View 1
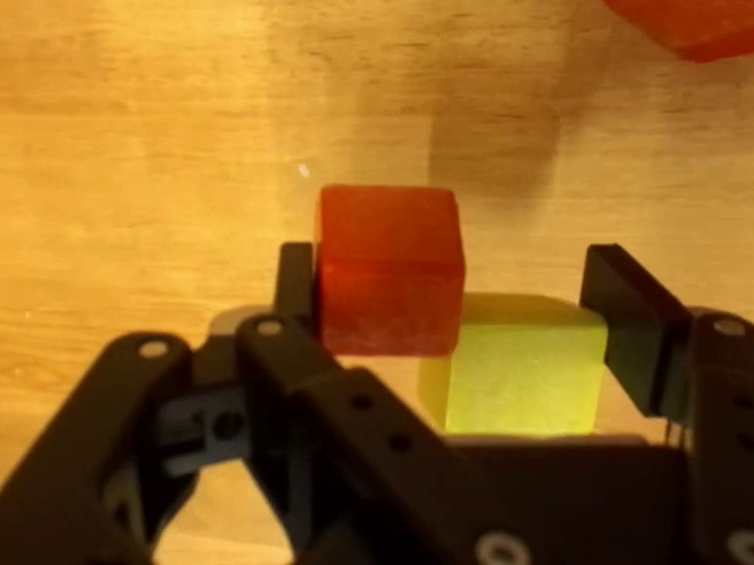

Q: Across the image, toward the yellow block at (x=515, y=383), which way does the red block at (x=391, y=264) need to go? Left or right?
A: Right.
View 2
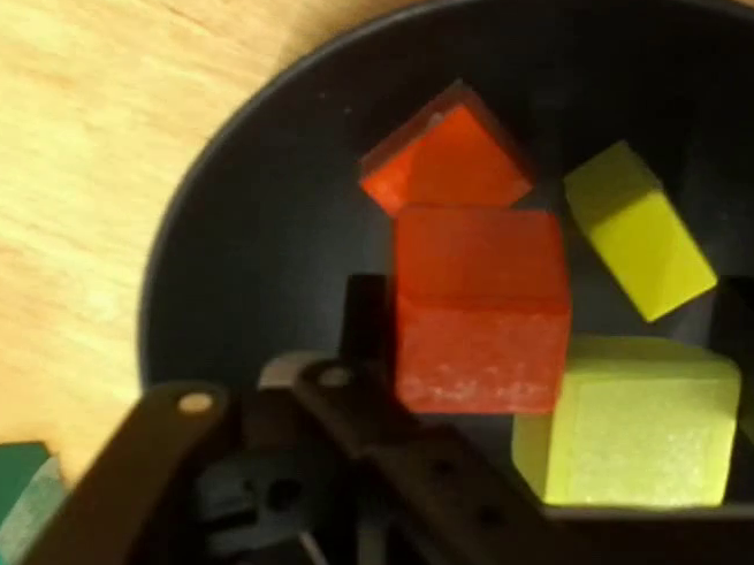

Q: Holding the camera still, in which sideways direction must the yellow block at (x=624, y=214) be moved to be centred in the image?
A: Left.
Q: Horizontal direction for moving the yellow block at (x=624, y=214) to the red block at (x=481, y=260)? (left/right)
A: Left.
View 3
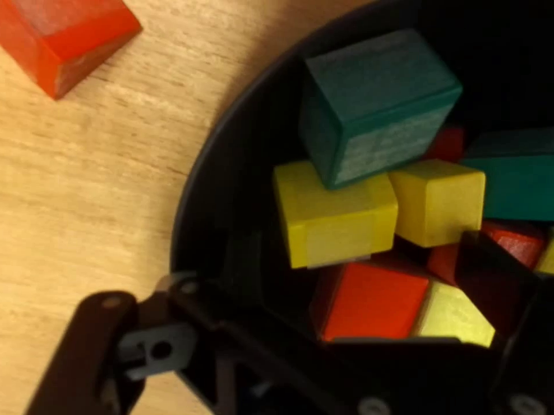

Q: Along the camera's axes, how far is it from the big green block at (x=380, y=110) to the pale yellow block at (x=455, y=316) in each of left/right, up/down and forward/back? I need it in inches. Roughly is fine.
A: Right: 2 in, down: 3 in and forward: 2 in.
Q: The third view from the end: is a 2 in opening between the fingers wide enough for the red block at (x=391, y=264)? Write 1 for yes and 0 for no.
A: 1
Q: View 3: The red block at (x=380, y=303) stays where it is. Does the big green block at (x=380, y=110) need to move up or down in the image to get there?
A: Down.
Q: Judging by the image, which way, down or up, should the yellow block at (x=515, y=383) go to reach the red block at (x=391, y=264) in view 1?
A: Up.
